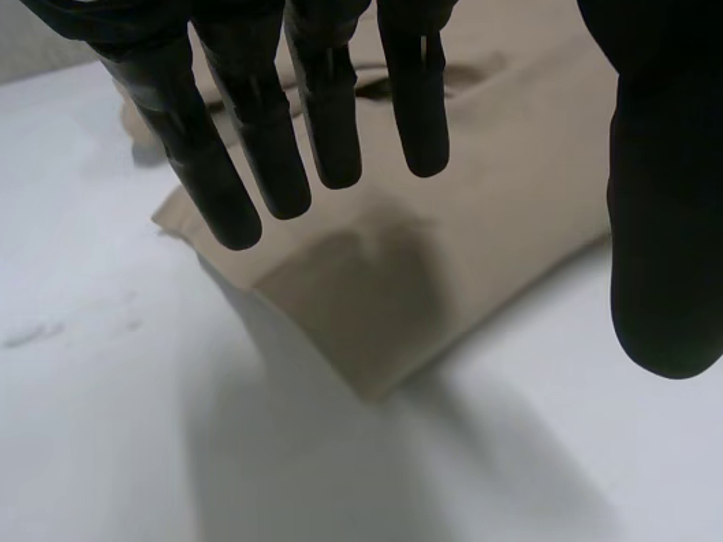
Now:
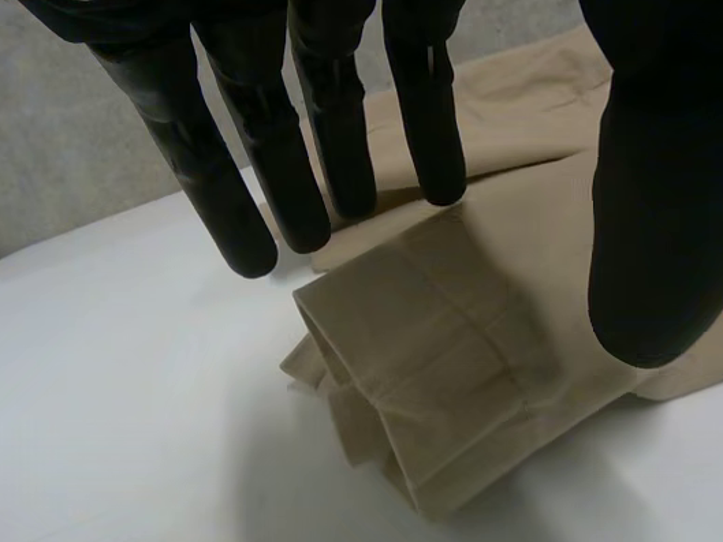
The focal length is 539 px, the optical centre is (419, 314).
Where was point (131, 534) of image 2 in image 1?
[37, 318]
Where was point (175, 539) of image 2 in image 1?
[71, 318]
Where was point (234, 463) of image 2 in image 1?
[113, 277]
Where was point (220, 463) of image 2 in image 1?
[103, 277]
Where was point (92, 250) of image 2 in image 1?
out of view
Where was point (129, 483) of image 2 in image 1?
[32, 292]
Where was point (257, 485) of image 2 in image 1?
[130, 287]
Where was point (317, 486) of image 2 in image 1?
[172, 286]
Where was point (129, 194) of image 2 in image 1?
out of view
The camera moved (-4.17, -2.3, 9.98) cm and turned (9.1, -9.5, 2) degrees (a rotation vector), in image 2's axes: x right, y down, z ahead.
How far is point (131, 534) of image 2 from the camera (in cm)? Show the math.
In image 1: (37, 318)
Lens distortion: small
With the camera's turn undone = (37, 318) rotated by (-9.1, 9.5, -2) degrees = (156, 411)
Shift in y = 411 − 534 = -123 px
Pixels from centre = 411 − 314 = 97 px
Depth = (focal length × move down − pixels from centre × move ahead) / shift = (539 × (-2.3) − 97 × 9.98) / (-123) = (-1239.7 − 968.06) / (-123) = -2207.76 / (-123) = 17.9 cm
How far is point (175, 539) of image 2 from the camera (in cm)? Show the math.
In image 1: (71, 318)
Lens distortion: small
With the camera's turn undone = (71, 318) rotated by (-9.1, 9.5, -2) degrees = (184, 410)
Shift in y = 410 − 539 = -129 px
Pixels from centre = 410 − 314 = 96 px
Depth = (focal length × move down − pixels from centre × move ahead) / shift = (539 × (-2.3) − 96 × 9.98) / (-129) = (-1239.7 − 958.08) / (-129) = -2197.78 / (-129) = 17.0 cm
